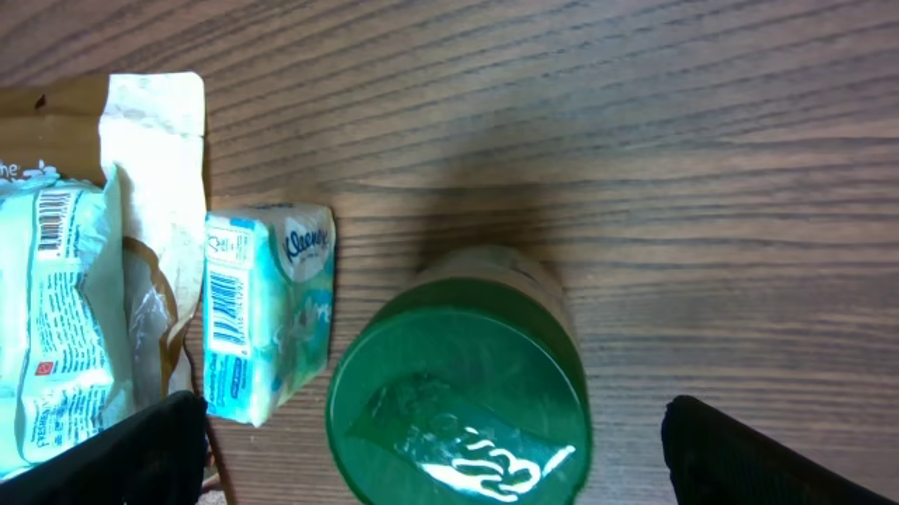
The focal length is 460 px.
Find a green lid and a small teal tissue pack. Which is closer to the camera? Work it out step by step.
Green lid: at (457, 393), depth: about 10.6 cm
Small teal tissue pack: at (267, 309), depth: about 15.1 cm
Depths: 10.6 < 15.1
Answer: green lid
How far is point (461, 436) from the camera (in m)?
0.108
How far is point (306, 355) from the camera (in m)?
0.184
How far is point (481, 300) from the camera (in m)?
0.107
